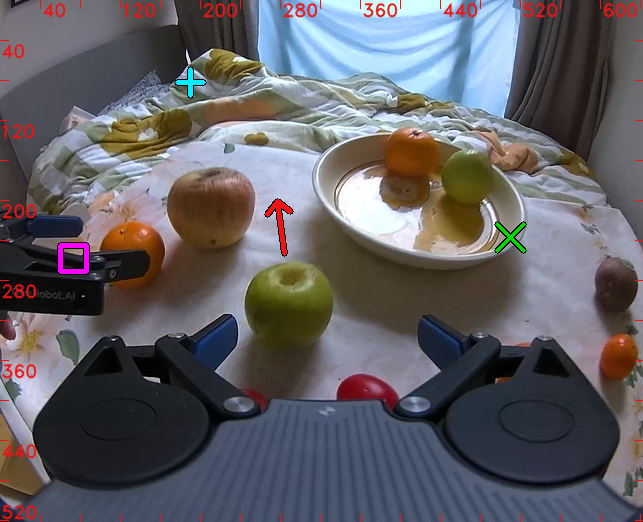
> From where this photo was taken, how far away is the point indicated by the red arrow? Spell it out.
Twenty-eight centimetres
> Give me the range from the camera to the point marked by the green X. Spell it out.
Twenty-one centimetres
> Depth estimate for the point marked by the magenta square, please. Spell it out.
Eleven centimetres
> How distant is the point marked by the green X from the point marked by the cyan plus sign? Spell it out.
One hundred fifteen centimetres
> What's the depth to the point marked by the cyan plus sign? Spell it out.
Ninety-three centimetres
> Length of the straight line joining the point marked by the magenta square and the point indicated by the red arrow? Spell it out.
Twenty centimetres
